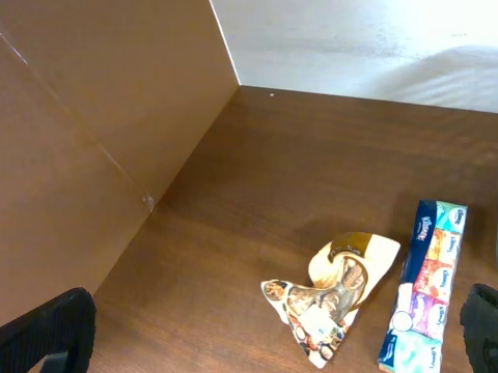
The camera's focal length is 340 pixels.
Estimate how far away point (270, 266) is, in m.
0.591
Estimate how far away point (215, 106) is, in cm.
84.8
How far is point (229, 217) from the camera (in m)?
0.671
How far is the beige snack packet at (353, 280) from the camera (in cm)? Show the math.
True span ≈ 19.7 cm
Edge pixels: (289, 326), (396, 251)
Apparent span = √((396 − 289)² + (326 − 251)²) = 131 px
Distance = focal length × true span / apparent span = 340 × 19.7 / 131 = 51.1 cm
